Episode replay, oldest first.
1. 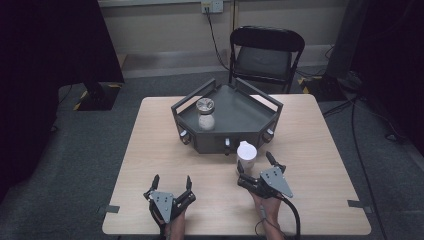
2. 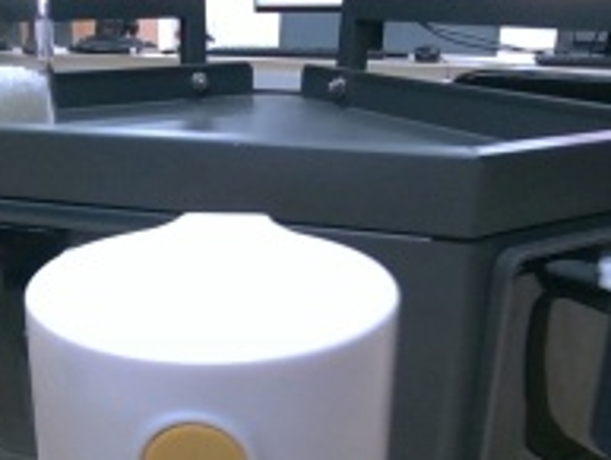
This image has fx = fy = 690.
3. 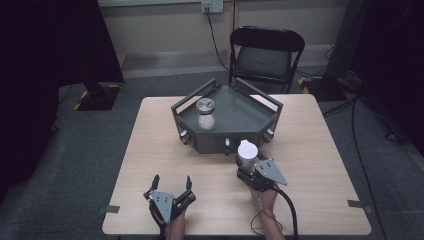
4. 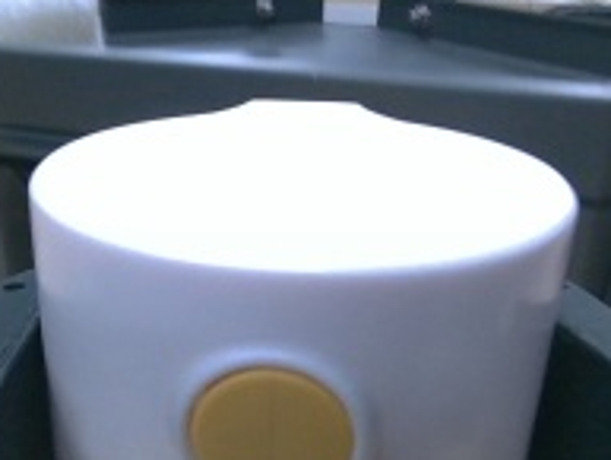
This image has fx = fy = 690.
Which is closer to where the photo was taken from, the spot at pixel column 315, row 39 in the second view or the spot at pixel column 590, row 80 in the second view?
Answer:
The spot at pixel column 590, row 80 in the second view
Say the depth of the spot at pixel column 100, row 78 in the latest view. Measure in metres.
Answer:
Roughly 0.17 meters
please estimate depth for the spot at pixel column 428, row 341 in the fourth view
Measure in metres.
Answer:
Roughly 0.06 meters
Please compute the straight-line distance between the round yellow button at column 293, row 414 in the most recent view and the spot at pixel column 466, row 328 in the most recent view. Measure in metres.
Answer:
Roughly 0.02 meters
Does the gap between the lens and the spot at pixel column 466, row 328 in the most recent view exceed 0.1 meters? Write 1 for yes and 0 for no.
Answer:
0
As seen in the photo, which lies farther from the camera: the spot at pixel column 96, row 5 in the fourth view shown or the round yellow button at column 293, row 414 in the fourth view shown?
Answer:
The spot at pixel column 96, row 5 in the fourth view shown
